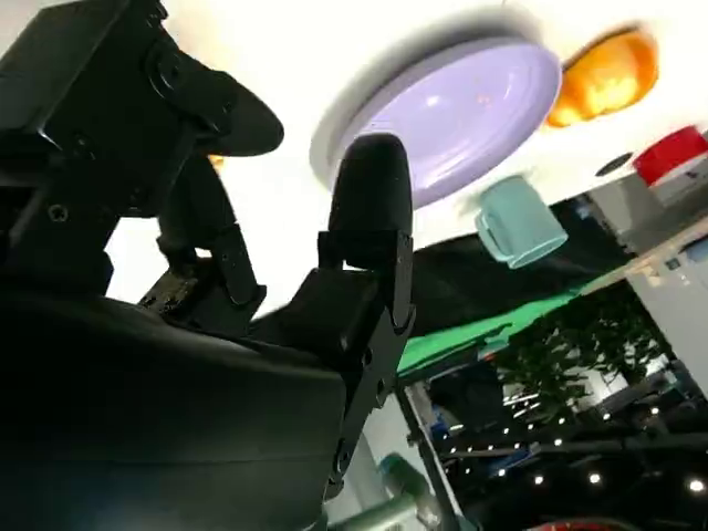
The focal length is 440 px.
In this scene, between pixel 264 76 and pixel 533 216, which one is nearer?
pixel 264 76

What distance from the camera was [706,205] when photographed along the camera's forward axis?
173.6 centimetres

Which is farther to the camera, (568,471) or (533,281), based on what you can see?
(568,471)

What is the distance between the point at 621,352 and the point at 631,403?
2.351 feet

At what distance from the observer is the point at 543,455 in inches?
154.76

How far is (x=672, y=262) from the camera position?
2.078 metres

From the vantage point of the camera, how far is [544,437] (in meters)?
3.942

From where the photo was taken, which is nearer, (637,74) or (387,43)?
(387,43)

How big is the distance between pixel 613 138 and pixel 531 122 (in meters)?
0.270

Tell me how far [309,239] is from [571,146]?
13.34 inches

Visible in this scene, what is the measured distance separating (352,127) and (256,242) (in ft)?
0.552

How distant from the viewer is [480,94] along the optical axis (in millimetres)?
334

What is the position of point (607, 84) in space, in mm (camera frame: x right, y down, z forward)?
(201, -147, 340)

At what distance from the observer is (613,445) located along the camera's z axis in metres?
3.665

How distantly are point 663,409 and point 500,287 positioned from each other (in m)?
3.477

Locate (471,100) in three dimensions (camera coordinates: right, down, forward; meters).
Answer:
(0.092, -0.133, 0.338)

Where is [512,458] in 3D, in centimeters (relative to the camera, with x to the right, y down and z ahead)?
(149.8, 179.0, 406.8)

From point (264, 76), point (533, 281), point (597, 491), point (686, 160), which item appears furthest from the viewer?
point (597, 491)

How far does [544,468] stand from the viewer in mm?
3913

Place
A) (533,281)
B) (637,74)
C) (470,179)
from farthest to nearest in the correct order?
1. (533,281)
2. (470,179)
3. (637,74)

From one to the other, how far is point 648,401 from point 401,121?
4.213m

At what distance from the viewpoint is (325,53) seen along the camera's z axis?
0.243m

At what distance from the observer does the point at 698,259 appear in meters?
1.957
